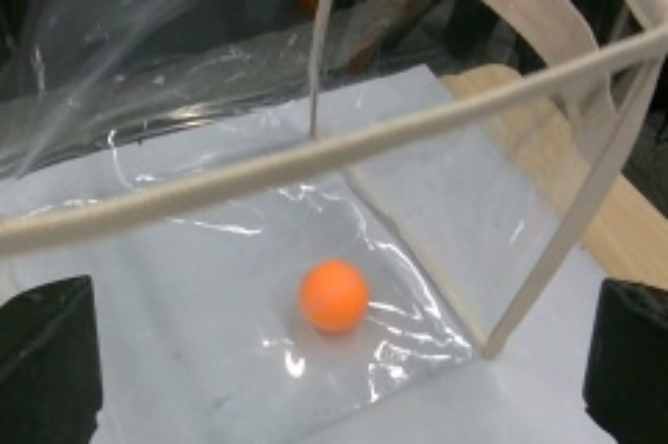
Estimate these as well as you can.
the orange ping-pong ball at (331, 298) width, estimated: 3.8 centimeters.
